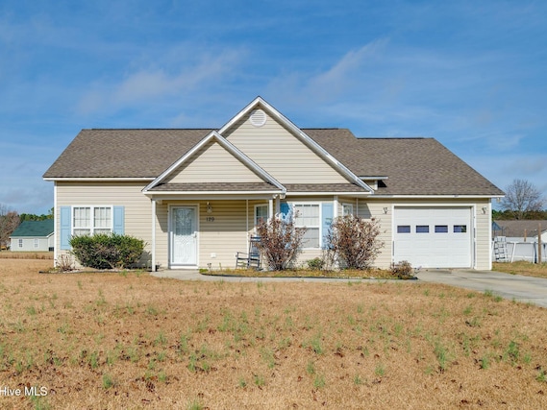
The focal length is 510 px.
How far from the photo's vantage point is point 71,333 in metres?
8.33

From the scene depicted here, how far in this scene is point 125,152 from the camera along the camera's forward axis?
21.5 m

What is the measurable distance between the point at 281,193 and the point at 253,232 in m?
2.23

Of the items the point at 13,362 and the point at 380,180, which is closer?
the point at 13,362

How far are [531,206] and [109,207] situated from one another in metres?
67.5

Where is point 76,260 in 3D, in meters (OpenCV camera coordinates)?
(-7.47, 2.11, 19.36)

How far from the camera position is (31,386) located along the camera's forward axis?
5954mm

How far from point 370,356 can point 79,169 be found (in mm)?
15692

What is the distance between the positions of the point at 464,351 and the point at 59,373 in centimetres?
562

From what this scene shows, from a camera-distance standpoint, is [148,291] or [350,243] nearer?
[148,291]

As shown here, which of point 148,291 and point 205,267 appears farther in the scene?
point 205,267

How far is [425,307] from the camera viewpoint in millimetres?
10758

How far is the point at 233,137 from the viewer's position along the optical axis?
65.0 ft

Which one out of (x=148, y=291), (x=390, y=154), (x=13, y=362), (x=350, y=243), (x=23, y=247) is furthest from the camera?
(x=23, y=247)

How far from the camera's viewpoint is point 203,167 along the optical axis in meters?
18.4

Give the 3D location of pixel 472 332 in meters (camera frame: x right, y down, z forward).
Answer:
(3.34, 2.14, 8.65)

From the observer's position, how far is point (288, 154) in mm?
19727

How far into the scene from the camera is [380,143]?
24783 millimetres

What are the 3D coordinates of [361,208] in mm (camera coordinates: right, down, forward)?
(3486, 151, 20279)

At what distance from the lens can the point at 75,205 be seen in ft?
64.3

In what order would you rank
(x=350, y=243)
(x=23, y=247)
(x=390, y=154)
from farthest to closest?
(x=23, y=247), (x=390, y=154), (x=350, y=243)

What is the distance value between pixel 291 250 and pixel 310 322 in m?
8.60

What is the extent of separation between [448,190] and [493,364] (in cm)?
1416
